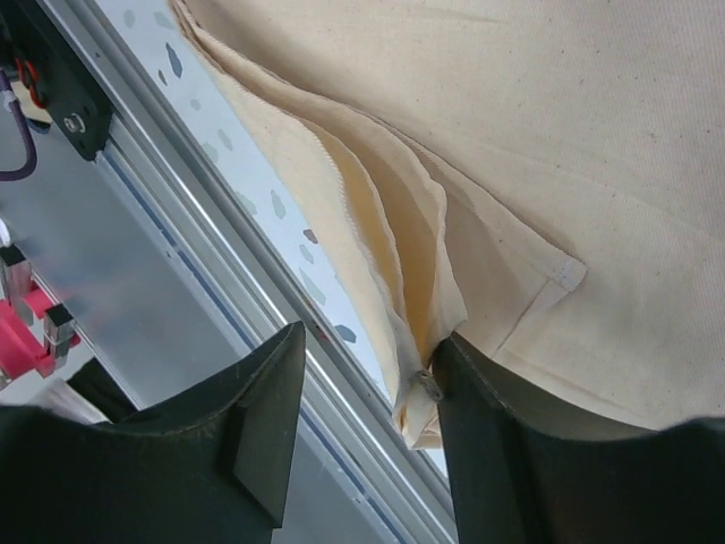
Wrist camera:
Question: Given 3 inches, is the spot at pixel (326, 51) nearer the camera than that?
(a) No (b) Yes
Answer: a

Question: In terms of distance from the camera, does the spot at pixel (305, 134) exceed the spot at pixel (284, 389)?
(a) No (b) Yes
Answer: b

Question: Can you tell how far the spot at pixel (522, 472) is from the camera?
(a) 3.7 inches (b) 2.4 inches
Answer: b

